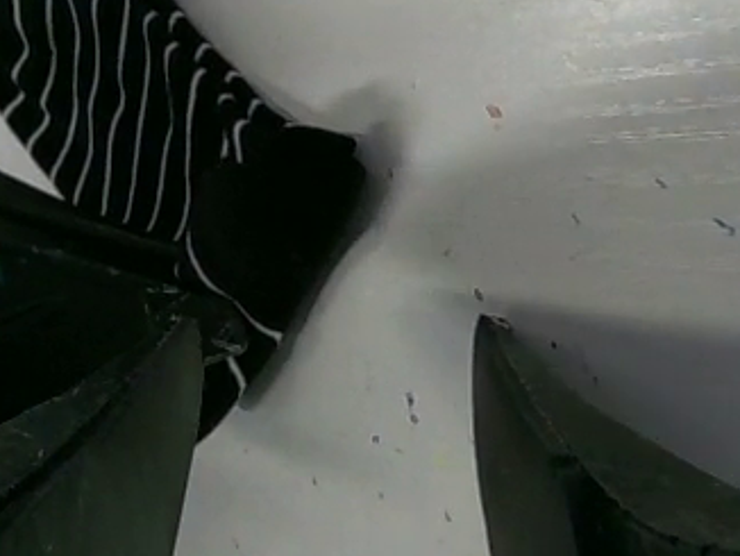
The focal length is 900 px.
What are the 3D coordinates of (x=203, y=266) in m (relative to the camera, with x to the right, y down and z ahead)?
(-0.034, -0.002, 0.184)

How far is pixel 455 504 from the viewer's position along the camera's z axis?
0.569 feet

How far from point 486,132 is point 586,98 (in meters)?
0.020

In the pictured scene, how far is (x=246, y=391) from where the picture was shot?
0.226 meters

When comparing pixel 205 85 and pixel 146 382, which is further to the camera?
pixel 205 85

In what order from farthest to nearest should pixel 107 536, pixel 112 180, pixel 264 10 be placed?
pixel 112 180 → pixel 264 10 → pixel 107 536

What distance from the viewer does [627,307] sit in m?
0.130

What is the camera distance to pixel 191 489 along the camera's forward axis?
0.269m

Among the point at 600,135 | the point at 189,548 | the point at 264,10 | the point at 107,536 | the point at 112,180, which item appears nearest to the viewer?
the point at 107,536

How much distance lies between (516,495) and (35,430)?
54mm

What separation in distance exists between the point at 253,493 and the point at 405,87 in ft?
0.423

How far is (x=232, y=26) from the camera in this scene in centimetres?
18.7

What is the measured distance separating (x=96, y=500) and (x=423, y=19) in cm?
9.1

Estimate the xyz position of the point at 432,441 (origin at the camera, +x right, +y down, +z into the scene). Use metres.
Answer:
(0.012, 0.031, 0.174)

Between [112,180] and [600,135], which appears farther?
[112,180]

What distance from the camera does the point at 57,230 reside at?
183 millimetres

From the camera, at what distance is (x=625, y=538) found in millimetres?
66

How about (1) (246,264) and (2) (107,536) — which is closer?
(2) (107,536)

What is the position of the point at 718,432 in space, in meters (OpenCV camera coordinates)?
(0.048, 0.021, 0.124)

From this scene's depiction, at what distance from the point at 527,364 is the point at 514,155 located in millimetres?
34

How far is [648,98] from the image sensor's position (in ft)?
0.386

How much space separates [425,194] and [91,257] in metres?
0.071

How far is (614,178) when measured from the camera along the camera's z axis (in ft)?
0.412
